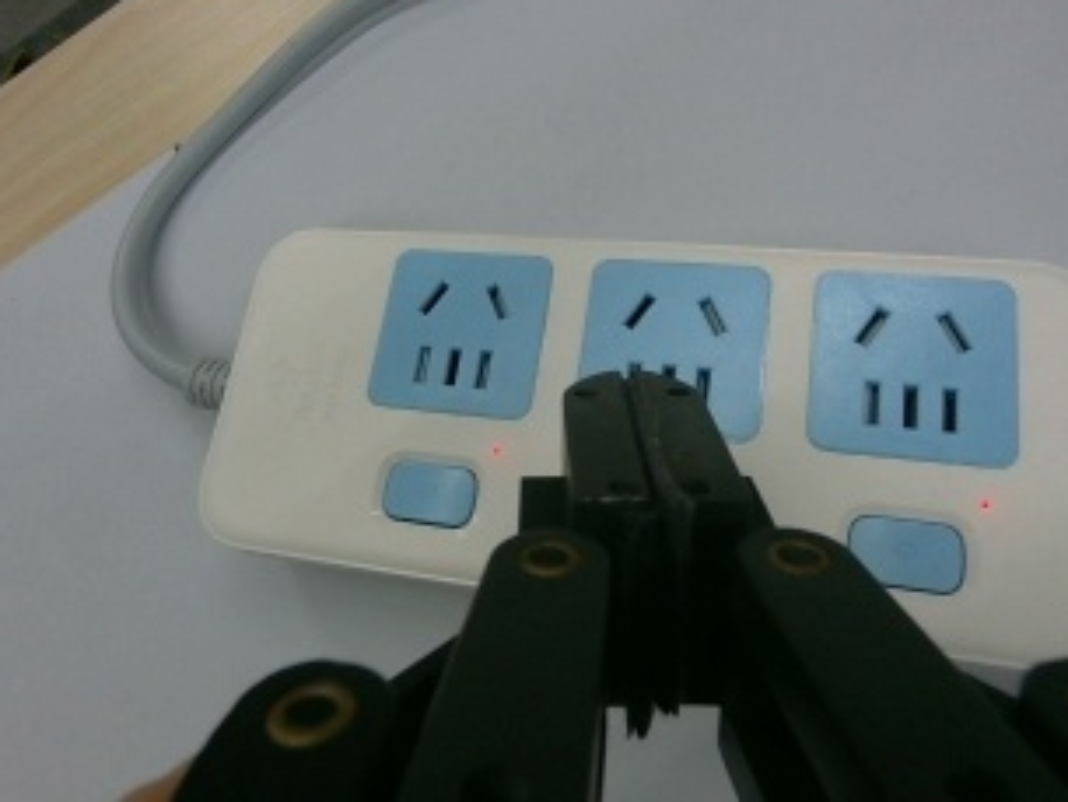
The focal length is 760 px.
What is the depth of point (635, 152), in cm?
19.1
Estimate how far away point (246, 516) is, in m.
0.15
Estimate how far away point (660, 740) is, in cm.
14.5
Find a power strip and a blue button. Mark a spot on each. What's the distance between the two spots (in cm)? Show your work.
Power strip: at (901, 372), depth ≈ 13.2 cm
Blue button: at (912, 548), depth ≈ 12.4 cm
Gap across the image ≈ 2.9 cm
Depth gap = 13.2 - 12.4 = 0.8 cm
Straight-line distance = √(gap across the image² + depth gap²) = √(2.9² + 0.8²) = 3.0 cm
